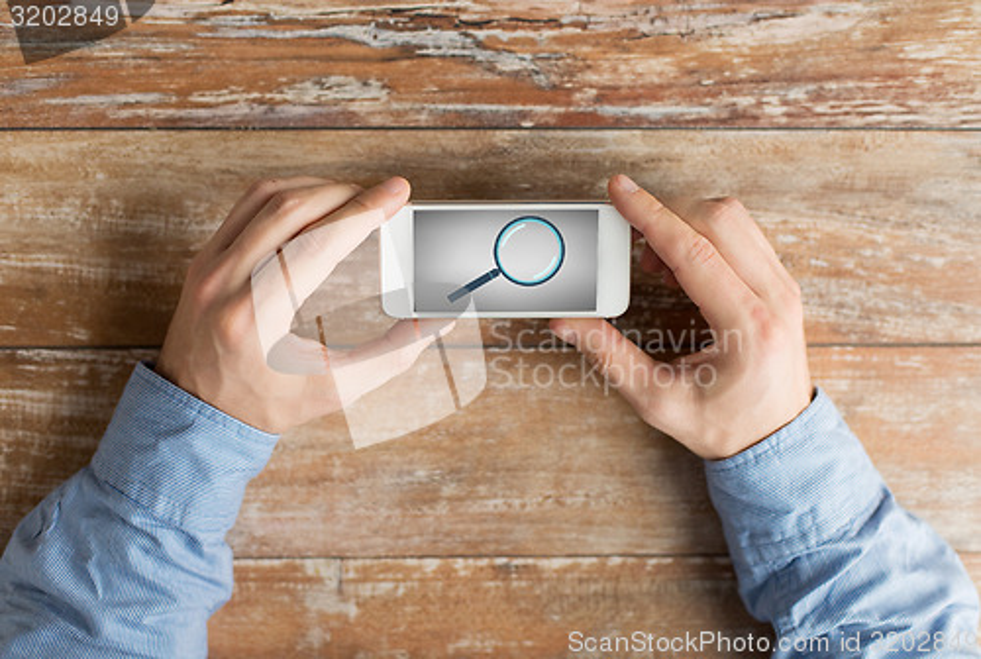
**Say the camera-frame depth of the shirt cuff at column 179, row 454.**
23.1 inches

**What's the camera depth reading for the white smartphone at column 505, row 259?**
23.5 inches

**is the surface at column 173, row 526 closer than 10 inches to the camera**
Nope

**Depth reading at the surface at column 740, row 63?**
24.9 inches

